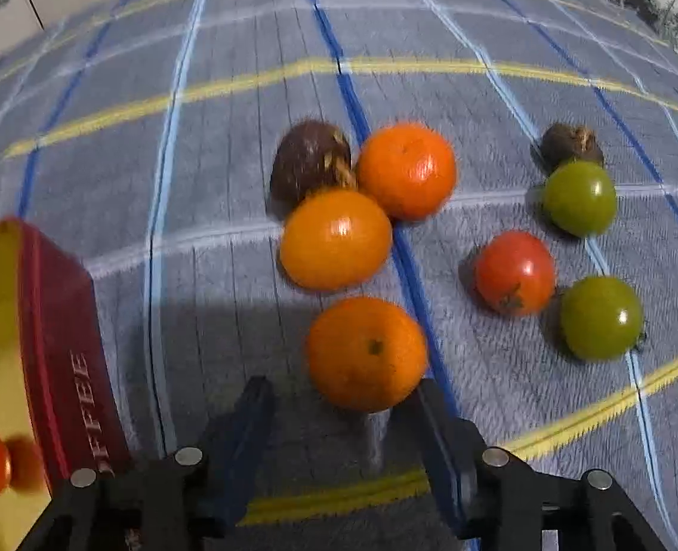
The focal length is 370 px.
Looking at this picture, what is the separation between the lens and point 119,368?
0.408ft

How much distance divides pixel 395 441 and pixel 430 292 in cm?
5.8

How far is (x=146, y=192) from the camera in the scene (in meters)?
0.160

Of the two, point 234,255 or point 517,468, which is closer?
point 517,468

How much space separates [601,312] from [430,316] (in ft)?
0.219

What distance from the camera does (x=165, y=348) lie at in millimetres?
129

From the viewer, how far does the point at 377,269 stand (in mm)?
128

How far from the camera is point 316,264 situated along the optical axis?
0.393ft

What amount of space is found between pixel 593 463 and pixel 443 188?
5.14 inches

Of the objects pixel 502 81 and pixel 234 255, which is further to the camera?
pixel 502 81

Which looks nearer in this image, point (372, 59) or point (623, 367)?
point (623, 367)

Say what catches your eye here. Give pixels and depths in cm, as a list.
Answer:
- red coffee tin (59, 341): 9.8 cm

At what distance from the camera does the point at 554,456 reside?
0.112 meters

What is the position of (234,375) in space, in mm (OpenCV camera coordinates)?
(-38, 36, 126)

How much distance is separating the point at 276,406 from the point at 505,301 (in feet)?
0.293

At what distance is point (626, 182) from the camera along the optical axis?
0.174m

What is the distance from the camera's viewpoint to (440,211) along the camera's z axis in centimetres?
15.6

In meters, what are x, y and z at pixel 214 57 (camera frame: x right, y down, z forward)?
(-0.085, -0.150, 0.209)
